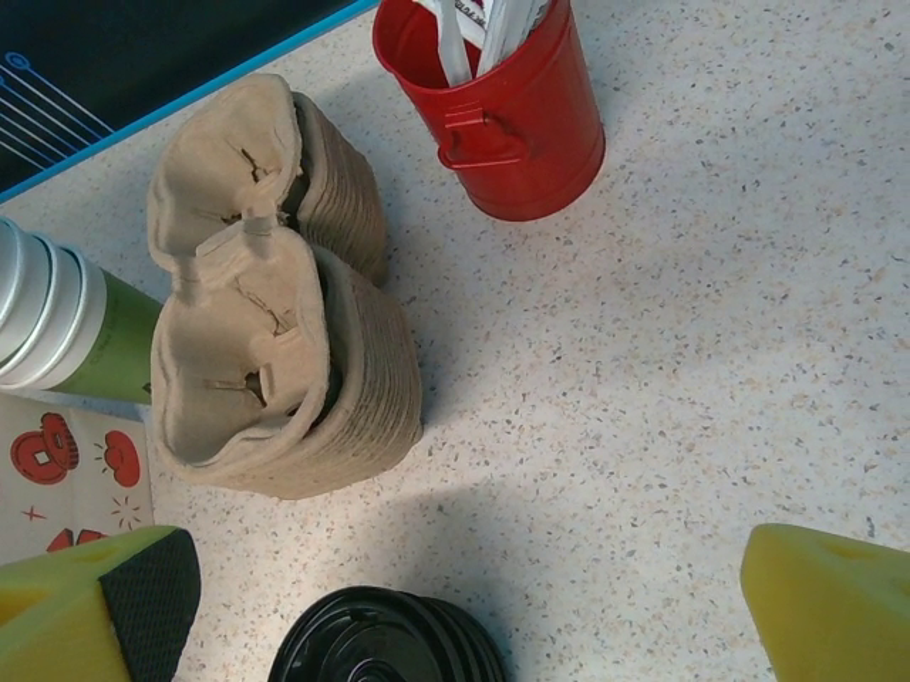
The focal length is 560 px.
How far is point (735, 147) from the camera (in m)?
0.30
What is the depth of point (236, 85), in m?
0.30
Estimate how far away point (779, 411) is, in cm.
25.0
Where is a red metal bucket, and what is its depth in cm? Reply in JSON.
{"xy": [519, 131], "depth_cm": 26.3}
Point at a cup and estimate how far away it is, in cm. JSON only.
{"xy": [23, 255], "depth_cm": 28.8}
